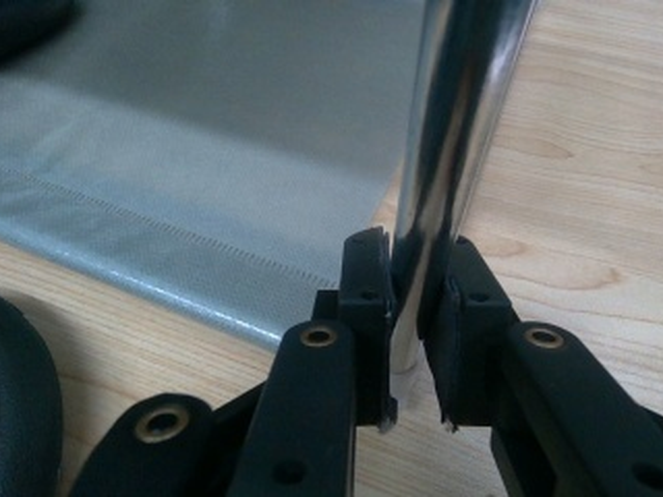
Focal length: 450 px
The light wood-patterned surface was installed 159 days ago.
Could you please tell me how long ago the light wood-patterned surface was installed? 159 days ago
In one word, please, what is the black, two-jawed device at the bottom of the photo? Gripper
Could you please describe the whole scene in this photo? A black two-jawed gripper is positioned around a shiny, upright metal tube above a light wood-grain surface. A grey, woven-looking sheet with a stitched edge lies to the left, and parts of dark objects show at the left edge of the photo.
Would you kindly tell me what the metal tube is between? The two gripper jaws
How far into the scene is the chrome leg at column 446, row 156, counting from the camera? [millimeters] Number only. 63
